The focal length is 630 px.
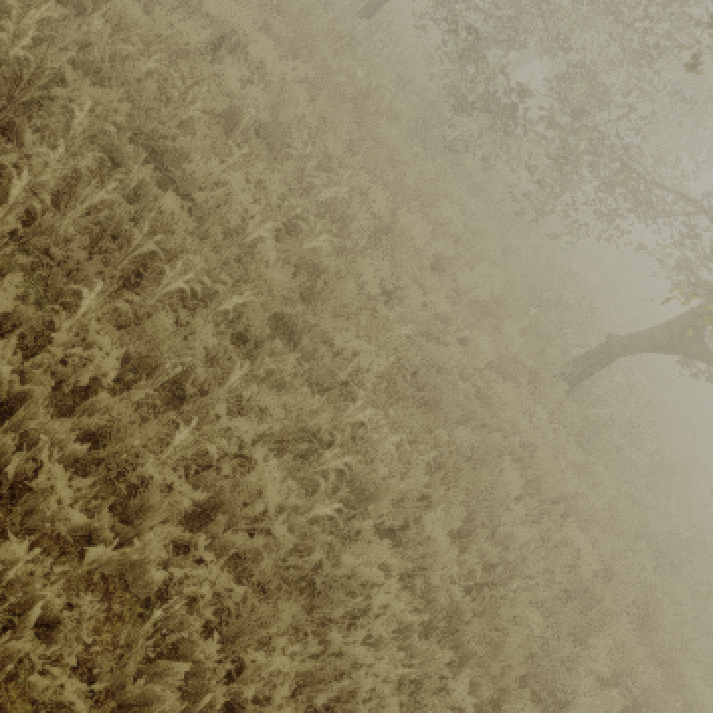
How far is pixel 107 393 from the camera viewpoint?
4780mm

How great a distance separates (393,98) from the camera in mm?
11062

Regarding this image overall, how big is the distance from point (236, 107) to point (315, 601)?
5.45m

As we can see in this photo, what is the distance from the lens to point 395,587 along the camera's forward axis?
16.0 ft

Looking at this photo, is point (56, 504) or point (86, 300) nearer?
point (56, 504)

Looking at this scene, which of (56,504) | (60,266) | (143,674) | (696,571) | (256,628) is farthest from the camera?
(696,571)

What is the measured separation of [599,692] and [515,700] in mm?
1412

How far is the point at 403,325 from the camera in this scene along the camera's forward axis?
6.77 m

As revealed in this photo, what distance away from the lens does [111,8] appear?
637cm

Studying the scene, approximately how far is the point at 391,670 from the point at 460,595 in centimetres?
192

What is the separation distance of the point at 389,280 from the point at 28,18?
14.4 ft

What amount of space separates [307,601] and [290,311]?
2550 millimetres

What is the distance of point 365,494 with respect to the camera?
5.94 meters

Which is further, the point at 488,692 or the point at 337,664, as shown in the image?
the point at 488,692

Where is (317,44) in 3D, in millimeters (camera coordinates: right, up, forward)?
(-597, 5226, 10455)

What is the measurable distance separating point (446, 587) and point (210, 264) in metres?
3.62

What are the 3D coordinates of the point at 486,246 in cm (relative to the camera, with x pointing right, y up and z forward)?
(236, 198, 1103)

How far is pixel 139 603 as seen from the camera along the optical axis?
4.22 meters

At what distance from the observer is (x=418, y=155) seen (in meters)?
11.4

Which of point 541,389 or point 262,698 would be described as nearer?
point 262,698

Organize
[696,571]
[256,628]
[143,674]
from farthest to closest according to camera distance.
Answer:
[696,571] > [256,628] > [143,674]

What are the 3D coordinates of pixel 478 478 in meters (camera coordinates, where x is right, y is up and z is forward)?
(1.34, -1.29, 6.74)

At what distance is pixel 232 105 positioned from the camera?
24.4ft
